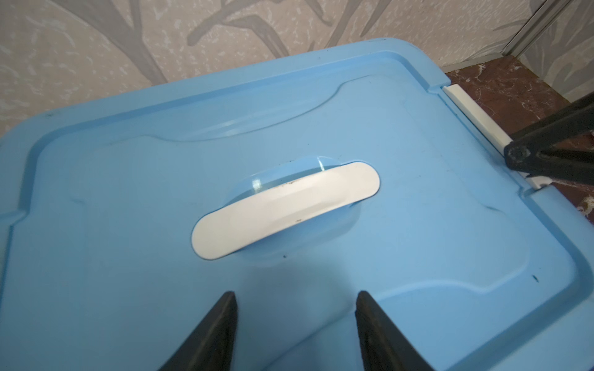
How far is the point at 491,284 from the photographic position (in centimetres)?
11.0

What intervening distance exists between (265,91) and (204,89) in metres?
0.05

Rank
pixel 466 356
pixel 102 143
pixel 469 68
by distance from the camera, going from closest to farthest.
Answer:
pixel 466 356
pixel 102 143
pixel 469 68

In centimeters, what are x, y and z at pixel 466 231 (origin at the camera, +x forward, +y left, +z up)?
(12.2, -10.0, -2.6)

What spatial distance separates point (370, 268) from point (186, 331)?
9.3cm

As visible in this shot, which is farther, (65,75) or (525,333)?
(65,75)

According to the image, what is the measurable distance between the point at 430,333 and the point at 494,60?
67.3 centimetres

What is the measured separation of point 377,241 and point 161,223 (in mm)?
120

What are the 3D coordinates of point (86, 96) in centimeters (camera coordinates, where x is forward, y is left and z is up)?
(27.8, 28.1, 11.1)

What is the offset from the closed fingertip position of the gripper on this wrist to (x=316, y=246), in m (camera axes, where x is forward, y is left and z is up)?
(0.019, -0.012, 0.020)

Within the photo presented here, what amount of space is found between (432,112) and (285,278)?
0.528ft

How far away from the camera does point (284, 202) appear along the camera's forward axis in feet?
0.39

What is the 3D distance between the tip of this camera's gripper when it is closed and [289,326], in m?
0.01

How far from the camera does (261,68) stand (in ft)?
0.56

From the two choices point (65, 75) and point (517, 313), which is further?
point (65, 75)

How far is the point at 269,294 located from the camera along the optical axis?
0.336 feet

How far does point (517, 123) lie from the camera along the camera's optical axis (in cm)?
41.3

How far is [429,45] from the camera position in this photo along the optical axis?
44.3cm

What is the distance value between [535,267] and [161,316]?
0.647ft

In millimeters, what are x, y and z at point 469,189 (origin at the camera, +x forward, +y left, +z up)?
(135, -112, -3)

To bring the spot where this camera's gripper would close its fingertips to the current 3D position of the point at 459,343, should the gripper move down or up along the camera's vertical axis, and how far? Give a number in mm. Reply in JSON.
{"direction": "down", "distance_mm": 20}

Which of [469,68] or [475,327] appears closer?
[475,327]

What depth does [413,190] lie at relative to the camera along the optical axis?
132 millimetres

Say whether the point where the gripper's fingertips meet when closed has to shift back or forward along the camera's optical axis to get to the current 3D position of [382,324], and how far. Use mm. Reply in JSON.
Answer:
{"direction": "back", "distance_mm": 23}

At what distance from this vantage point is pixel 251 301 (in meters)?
0.10

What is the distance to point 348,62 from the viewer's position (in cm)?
18.1

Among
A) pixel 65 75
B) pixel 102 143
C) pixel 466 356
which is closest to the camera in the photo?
pixel 466 356
